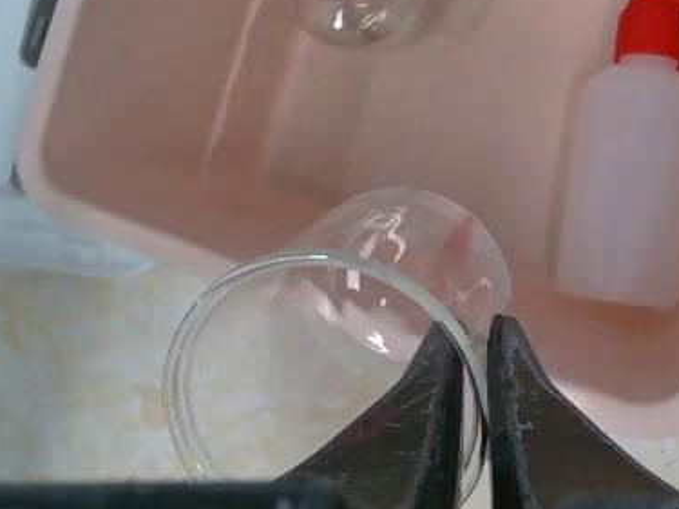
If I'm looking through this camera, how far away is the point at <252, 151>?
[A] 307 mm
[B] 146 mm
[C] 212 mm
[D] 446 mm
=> D
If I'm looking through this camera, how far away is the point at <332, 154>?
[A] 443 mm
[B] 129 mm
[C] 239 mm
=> A
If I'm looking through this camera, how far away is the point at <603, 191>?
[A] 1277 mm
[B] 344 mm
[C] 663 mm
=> B
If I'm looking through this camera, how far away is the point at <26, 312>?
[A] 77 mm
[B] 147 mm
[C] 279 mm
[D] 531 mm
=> D
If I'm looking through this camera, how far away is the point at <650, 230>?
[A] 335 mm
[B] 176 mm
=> A
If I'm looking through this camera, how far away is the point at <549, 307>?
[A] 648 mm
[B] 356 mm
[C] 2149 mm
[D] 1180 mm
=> B
